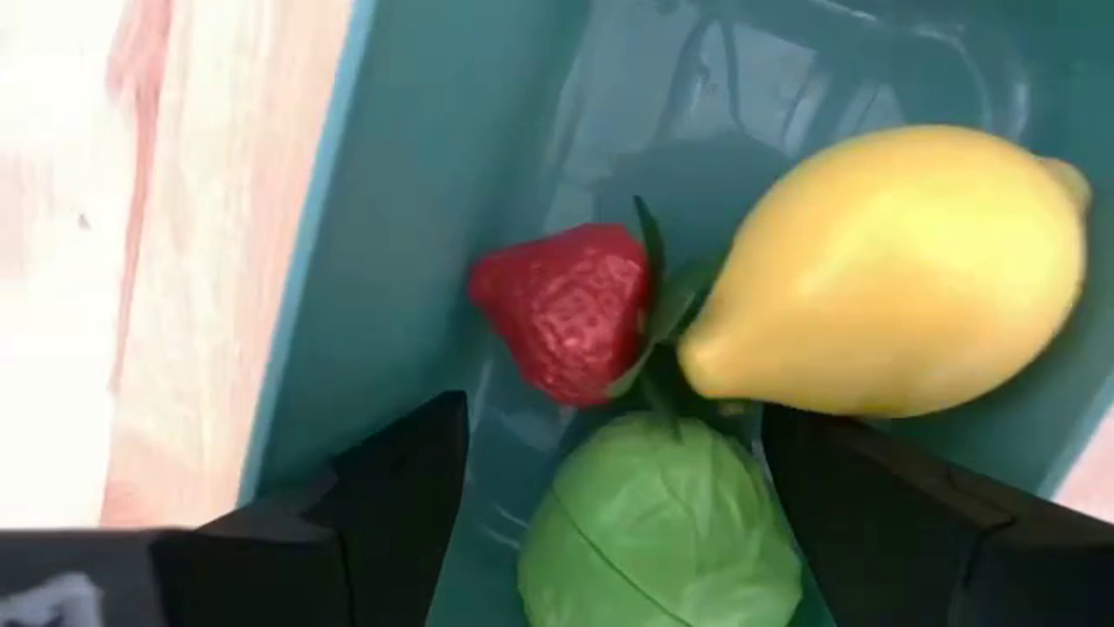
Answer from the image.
Query: How broad is the red strawberry seen at (x=566, y=312)? Tell me briefly.
Result: The red strawberry seen at (x=566, y=312): about 2.7 centimeters.
Query: Find the depth of the green ball seen at (x=653, y=521). Answer in a sentence.
Result: It's roughly 8.3 centimeters from the lens.
Query: Compare the depth of the yellow lemon seen at (x=897, y=270) and the red strawberry seen at (x=566, y=312). Which is farther? Answer in a sentence.
Result: The more distant is the red strawberry.
